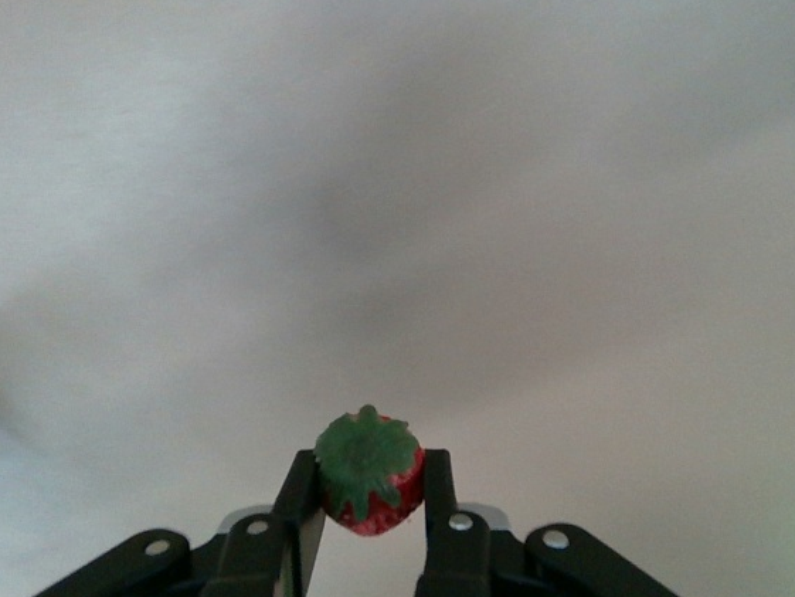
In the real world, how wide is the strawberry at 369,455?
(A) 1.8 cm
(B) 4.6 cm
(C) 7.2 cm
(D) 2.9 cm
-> D
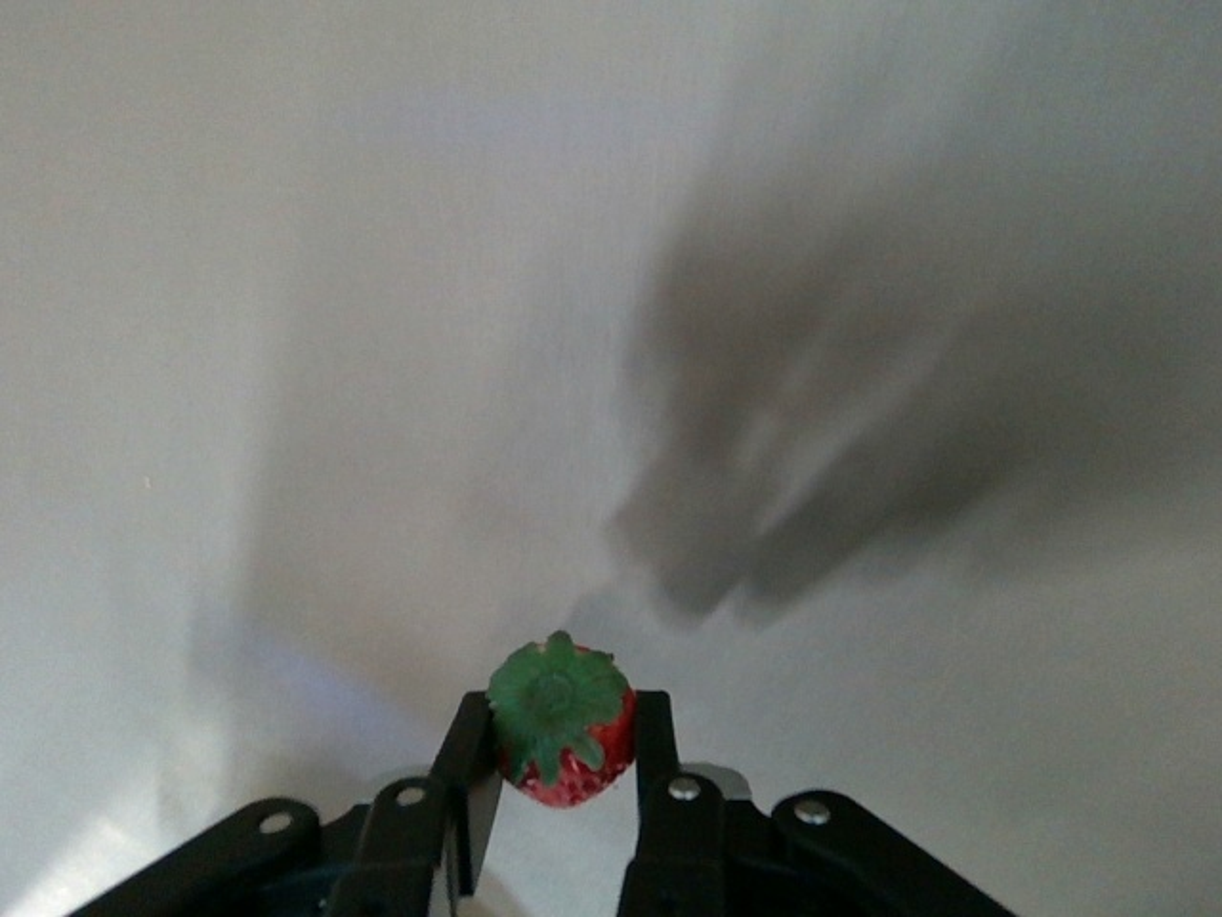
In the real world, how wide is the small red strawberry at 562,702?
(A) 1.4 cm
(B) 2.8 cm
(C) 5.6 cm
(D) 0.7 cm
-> B
